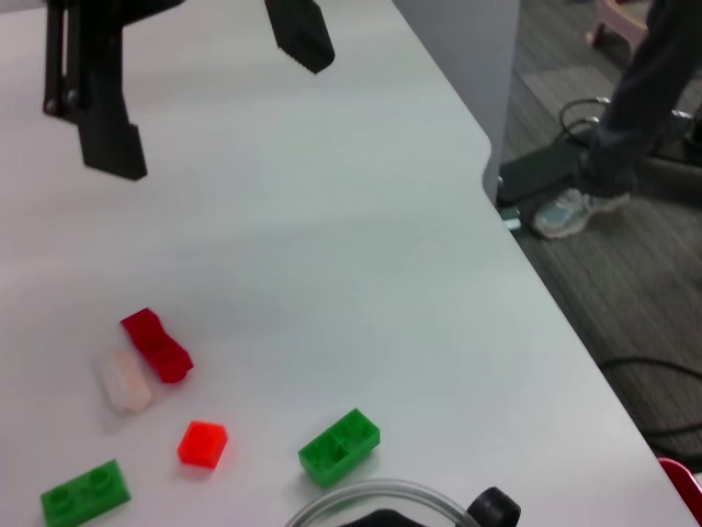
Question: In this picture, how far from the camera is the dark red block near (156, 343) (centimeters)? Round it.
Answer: Close to 33 cm.

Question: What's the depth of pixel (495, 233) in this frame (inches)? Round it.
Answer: Looks like 15 in.

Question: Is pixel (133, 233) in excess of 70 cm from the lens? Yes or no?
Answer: No

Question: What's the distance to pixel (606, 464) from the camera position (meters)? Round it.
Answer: I'd estimate 0.28 m.

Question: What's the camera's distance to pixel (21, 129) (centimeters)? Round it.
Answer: The camera is 52 cm from pixel (21, 129).

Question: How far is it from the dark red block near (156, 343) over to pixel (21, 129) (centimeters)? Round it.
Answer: Looks like 28 cm.

